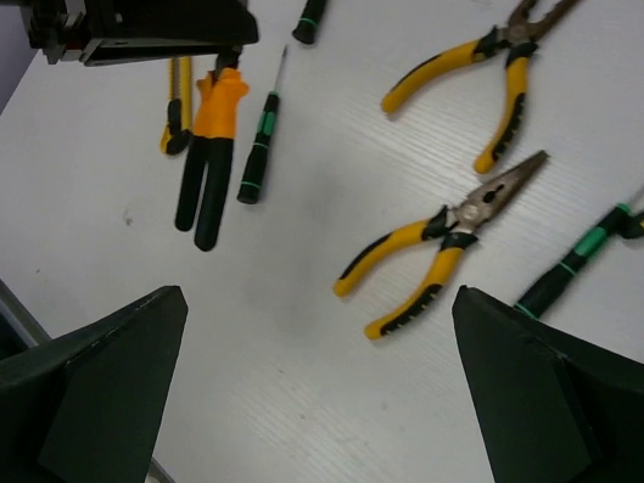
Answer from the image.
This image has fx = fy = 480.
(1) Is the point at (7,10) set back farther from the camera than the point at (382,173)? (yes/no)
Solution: Yes
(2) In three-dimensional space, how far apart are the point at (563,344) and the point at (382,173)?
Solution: 0.268 metres
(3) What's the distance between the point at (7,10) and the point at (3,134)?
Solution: 0.146 metres
